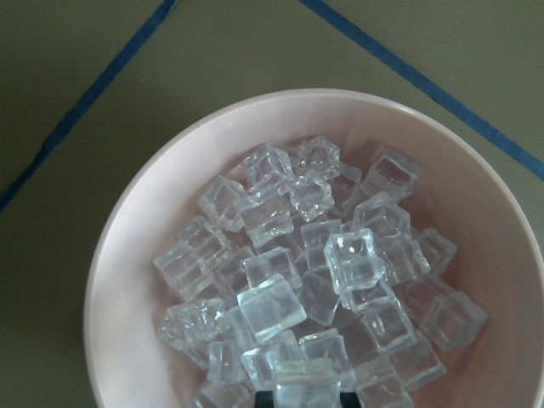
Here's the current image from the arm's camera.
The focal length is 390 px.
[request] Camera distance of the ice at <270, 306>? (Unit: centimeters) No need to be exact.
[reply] The camera sees the ice at <270, 306> at a depth of 18cm.
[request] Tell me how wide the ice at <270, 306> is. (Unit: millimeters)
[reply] The ice at <270, 306> has a width of 25mm.
